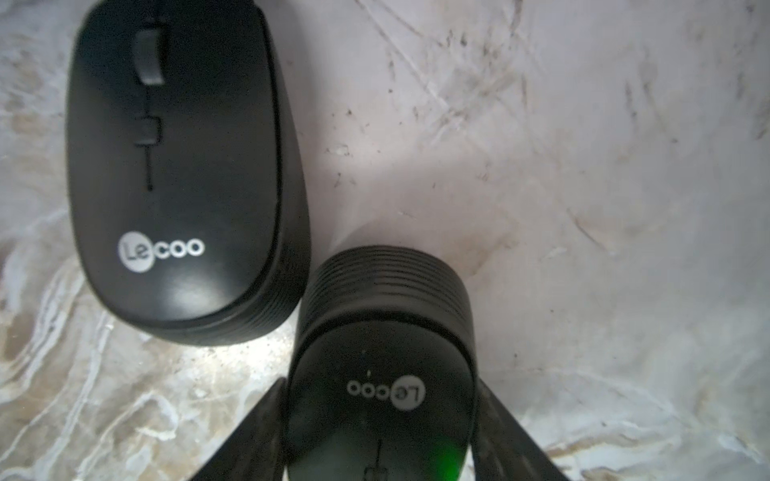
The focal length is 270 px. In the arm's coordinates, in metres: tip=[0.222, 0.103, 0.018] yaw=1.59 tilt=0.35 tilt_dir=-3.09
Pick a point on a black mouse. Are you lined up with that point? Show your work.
Black mouse: at (191, 224)
Spot straight below the gripper: (380, 378)
Error right in the picture ≈ -0.046 m
Error up in the picture ≈ 0.057 m
Picture right, in the arm's axes = (cos(yaw), sin(yaw)) = (cos(1.59), sin(1.59)) = (-0.019, 1.000)
Picture up, in the arm's axes = (-sin(yaw), cos(yaw)) = (-1.000, -0.019)
Move = error right × picture right + error up × picture up = -0.046 × (-0.019, 1.000) + 0.057 × (-1.000, -0.019) = (-0.056, -0.047) m
Goal = tip + move = (0.222, 0.103) + (-0.056, -0.047) = (0.166, 0.056) m
Distance to move = √((-0.056)² + (-0.047)²) = 0.073 m
Lined up (within 0.02 m)? 0.073 ≥ 0.02, so no
